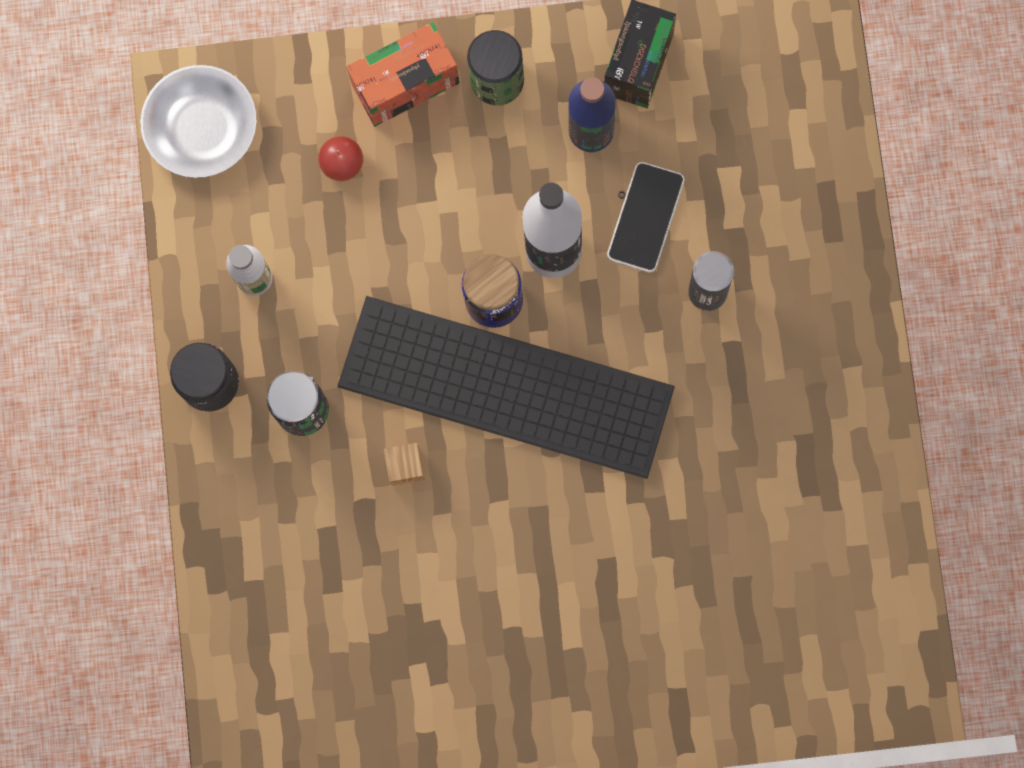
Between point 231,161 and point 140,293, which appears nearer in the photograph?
point 231,161

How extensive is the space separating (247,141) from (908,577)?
3.496 feet

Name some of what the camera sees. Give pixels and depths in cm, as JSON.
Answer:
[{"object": "box", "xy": [640, 53], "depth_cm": 305.4}, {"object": "bottle", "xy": [552, 231], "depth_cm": 288.2}]

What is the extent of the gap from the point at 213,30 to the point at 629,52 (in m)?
1.038

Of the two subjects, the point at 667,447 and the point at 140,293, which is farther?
the point at 140,293

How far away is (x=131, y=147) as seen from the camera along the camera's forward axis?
3.810m

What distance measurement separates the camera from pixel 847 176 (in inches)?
122.21

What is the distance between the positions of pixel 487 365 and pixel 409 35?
0.457 metres

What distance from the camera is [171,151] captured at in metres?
3.127

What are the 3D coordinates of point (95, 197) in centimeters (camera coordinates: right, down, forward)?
(-69.4, -31.1, 379.7)

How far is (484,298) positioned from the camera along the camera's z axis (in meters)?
2.967

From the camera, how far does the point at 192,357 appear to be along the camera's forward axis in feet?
9.806

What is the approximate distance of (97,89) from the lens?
3829 millimetres

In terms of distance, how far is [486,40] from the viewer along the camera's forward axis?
303.8 cm

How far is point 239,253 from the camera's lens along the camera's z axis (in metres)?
2.973

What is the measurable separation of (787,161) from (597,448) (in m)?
0.476

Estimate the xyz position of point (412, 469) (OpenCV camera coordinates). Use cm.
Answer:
(-13.1, 11.3, 300.6)
